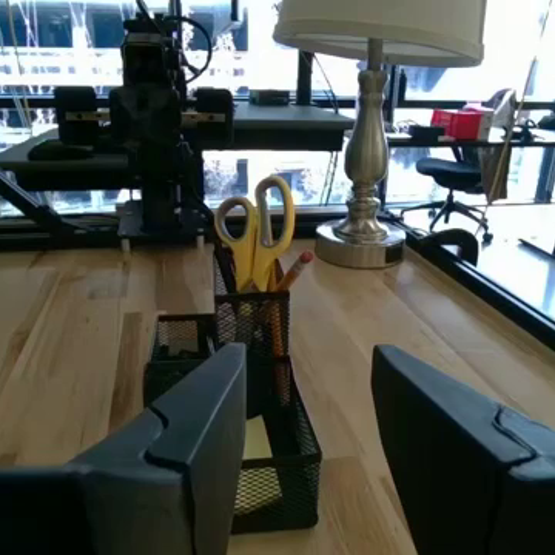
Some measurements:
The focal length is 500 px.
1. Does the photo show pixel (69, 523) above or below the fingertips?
Below
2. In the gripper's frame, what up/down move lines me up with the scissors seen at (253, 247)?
Down by 6 cm
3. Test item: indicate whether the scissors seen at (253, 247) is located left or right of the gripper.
Left
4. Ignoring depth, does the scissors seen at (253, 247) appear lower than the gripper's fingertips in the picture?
No
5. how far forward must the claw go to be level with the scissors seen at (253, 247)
Around 29 cm
